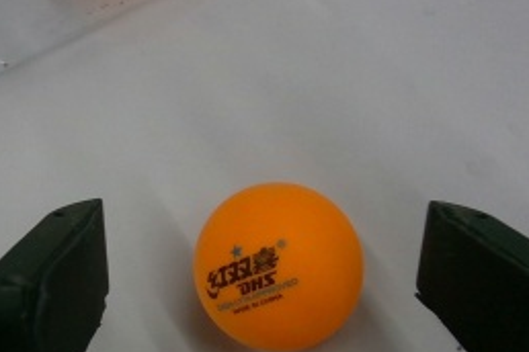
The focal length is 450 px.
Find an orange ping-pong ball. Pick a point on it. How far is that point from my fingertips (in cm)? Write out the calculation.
Where the fingertips would meet: at (260, 225), depth ≈ 11.2 cm
Orange ping-pong ball: at (279, 265), depth ≈ 8.8 cm
Forward = object depth - fingertip depth = 8.8 - 11.2 = -2.4 cm
Right of the fingertips ≈ 0.2 cm
Down from the fingertips ≈ 0.6 cm
Distance = sqrt(forward^2 + right^2 + down^2) = sqrt((-2.4)^2 + 0.2^2 + 0.6^2) = 2.5 cm
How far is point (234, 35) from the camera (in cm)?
15.9
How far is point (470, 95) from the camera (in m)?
0.147
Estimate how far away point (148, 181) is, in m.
0.137
